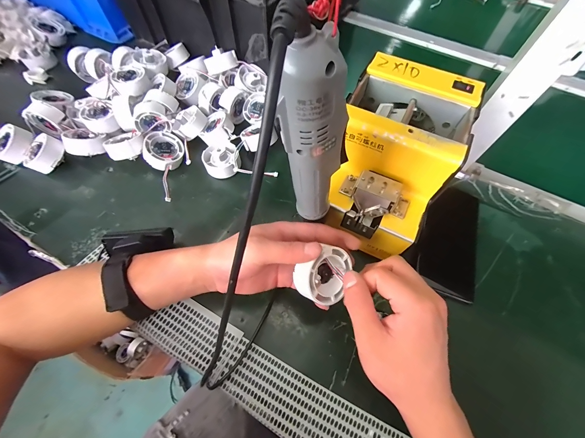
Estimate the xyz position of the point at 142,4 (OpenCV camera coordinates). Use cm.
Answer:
(-26.9, -38.6, 46.5)

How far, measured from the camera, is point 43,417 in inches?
33.76

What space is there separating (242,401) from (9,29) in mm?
803

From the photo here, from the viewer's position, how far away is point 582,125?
0.56 meters

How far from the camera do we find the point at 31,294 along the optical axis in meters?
0.25

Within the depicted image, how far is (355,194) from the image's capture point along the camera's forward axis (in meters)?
0.28

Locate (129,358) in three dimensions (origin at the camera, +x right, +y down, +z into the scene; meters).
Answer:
(-0.498, 0.429, 0.793)

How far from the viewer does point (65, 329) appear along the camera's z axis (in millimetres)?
245

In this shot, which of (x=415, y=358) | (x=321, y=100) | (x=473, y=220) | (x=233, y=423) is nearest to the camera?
(x=321, y=100)

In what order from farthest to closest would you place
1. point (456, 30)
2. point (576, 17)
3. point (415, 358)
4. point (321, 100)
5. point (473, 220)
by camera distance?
point (456, 30) > point (473, 220) > point (576, 17) > point (415, 358) > point (321, 100)

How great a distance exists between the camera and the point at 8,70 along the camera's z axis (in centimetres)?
52.4

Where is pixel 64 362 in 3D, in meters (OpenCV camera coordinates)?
(-0.870, 0.548, 0.988)

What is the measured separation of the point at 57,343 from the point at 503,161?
34.40 inches

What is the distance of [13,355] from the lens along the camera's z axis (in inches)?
9.68

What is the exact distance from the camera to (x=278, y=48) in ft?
0.32

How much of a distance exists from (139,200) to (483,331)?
1.552 feet

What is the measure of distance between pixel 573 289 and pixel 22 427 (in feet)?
4.79

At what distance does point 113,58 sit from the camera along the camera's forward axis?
46.4 centimetres

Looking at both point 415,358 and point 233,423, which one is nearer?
point 415,358

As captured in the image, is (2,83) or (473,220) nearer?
(473,220)

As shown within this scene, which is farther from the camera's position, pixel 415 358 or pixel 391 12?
pixel 391 12

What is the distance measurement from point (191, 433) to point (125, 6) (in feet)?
2.51

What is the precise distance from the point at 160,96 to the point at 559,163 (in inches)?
32.95
